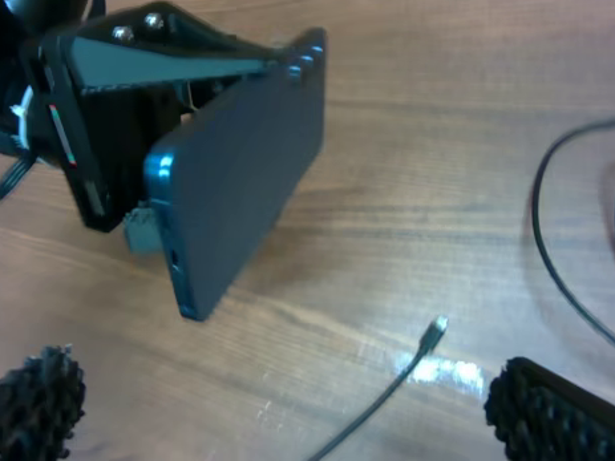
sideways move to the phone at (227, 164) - 2.5 cm left
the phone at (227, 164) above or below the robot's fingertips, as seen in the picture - above
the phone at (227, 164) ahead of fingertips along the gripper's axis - 7.7 cm
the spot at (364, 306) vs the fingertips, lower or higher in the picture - higher
